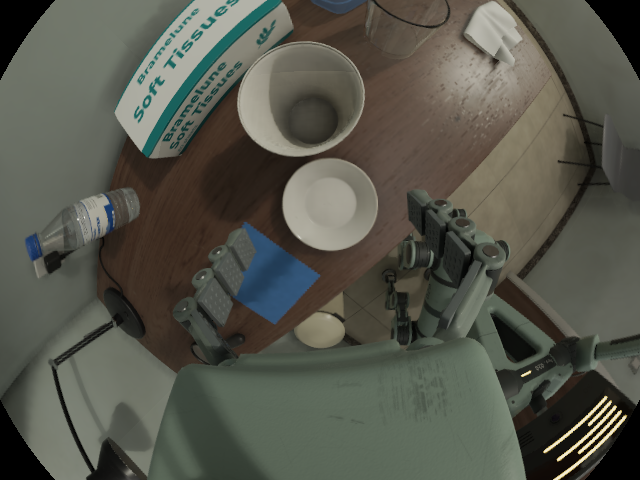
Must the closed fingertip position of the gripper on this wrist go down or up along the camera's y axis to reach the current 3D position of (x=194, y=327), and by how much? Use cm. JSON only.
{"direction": "down", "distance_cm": 5.0}

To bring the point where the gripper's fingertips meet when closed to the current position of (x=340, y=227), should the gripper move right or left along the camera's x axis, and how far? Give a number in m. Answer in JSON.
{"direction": "right", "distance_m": 0.021}

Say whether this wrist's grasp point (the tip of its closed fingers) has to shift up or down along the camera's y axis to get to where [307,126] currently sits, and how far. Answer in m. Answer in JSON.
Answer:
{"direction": "up", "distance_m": 0.119}

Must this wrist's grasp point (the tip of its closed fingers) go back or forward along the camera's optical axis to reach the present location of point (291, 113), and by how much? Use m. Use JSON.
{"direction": "forward", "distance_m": 0.071}

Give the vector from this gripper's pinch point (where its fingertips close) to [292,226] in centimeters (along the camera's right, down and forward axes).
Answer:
(-3.7, -0.4, 10.3)

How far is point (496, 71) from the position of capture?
0.17 meters

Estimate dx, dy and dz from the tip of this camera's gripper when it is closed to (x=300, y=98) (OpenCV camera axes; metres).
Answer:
(-0.026, -0.148, 0.058)

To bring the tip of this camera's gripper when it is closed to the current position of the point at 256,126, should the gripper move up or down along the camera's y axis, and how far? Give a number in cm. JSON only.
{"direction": "up", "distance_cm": 7.6}

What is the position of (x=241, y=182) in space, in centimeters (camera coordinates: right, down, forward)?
(-10.1, -7.4, 25.9)

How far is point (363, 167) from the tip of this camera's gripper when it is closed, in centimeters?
12.9

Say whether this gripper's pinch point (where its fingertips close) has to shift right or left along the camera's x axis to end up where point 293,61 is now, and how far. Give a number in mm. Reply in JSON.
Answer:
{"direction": "left", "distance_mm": 26}

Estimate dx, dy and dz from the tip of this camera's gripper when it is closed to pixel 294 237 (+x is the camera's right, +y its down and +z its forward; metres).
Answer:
(-0.038, 0.009, 0.133)

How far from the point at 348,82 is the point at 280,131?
8.7 centimetres

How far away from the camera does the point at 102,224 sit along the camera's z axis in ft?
0.65

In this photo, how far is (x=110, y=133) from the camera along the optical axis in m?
0.20

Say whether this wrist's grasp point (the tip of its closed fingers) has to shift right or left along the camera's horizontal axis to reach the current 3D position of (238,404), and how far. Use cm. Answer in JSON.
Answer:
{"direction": "left", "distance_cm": 2.2}

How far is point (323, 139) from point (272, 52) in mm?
126

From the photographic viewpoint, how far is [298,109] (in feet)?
0.72

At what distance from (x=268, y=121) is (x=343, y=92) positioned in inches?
2.84

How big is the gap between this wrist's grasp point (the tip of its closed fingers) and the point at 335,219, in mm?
114
